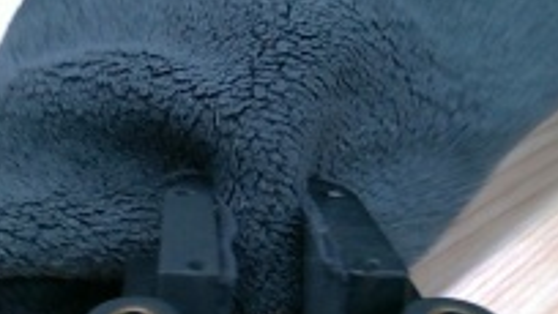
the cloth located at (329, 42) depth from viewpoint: 10 cm
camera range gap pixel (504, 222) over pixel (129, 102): 6 cm
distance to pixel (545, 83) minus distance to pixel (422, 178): 3 cm
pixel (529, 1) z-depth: 12 cm
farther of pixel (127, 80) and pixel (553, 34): pixel (553, 34)
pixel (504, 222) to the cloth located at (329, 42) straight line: 8 cm
